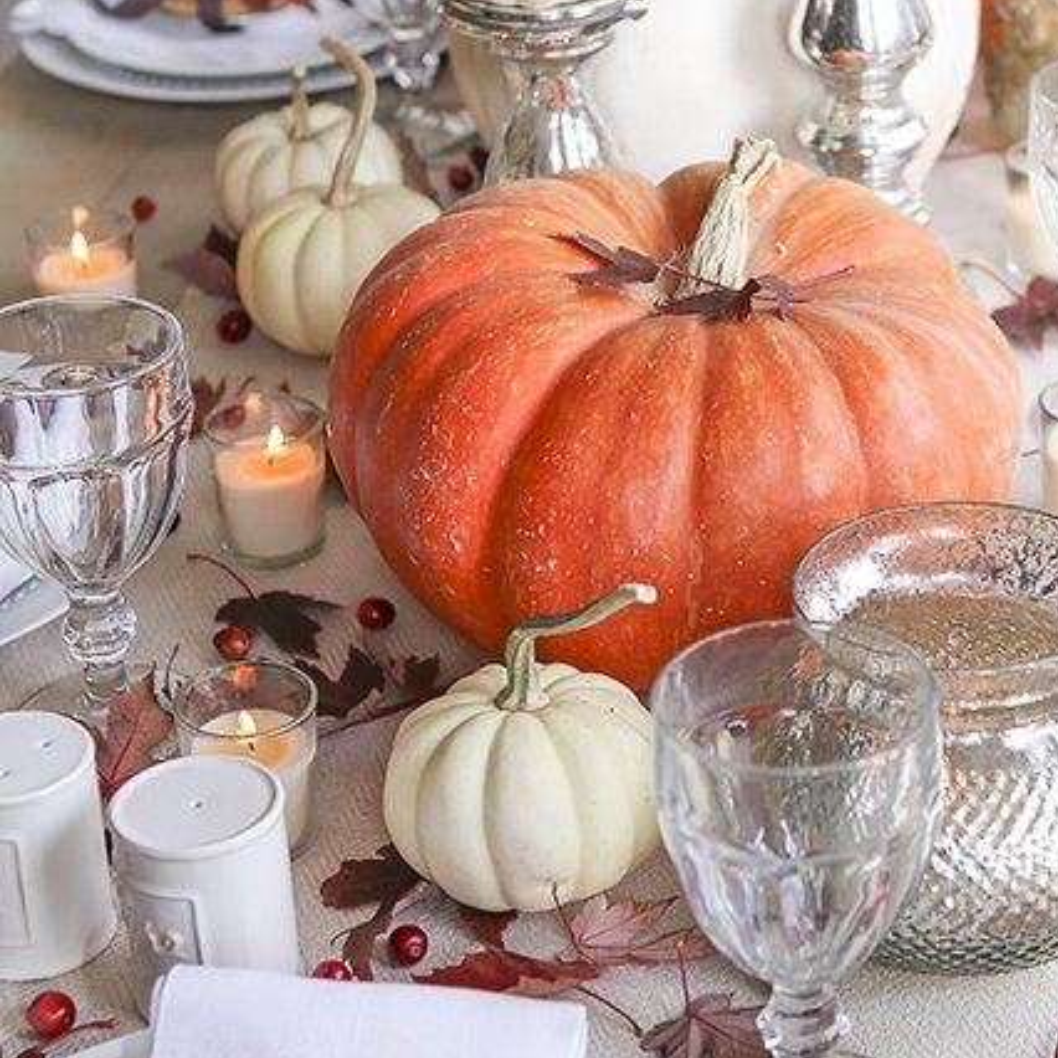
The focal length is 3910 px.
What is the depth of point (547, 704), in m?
1.356
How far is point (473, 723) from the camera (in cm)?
134.5
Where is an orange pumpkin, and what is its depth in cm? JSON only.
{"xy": [659, 393], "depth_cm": 143.6}
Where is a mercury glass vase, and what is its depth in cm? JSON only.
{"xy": [1017, 726], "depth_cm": 129.8}
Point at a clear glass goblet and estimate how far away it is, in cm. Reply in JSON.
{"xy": [798, 885], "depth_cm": 119.7}
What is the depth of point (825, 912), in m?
1.206
